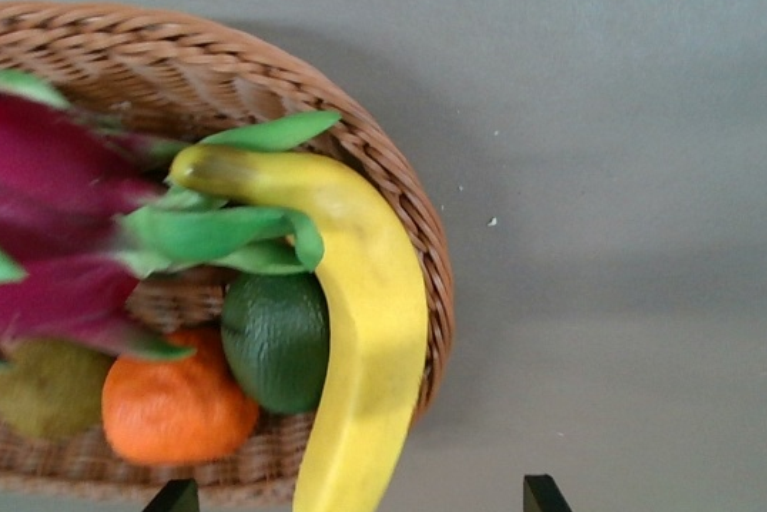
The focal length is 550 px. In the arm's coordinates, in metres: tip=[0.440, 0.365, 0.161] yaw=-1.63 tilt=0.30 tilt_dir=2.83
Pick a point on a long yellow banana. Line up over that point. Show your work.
Long yellow banana: pixel (371, 277)
Spot straight below the gripper: (381, 372)
Offset right in the picture ≈ -0.002 m
Offset up in the picture ≈ 0.042 m
Picture right, in the arm's axes = (cos(yaw), sin(yaw)) = (cos(-1.63), sin(-1.63)) = (-0.059, -0.998)
Picture up, in the arm's axes = (-sin(yaw), cos(yaw)) = (0.998, -0.059)
Move = offset right × picture right + offset up × picture up = -0.002 × (-0.059, -0.998) + 0.042 × (0.998, -0.059) = (0.042, 0.000) m
Target = tip + move = (0.440, 0.365) + (0.042, 0.000) = (0.482, 0.365) m
Length of the move = √(0.042² + 0.000²) = 0.042 m
Already lined up (within 0.02 m)? 0.042 ≥ 0.02, so no
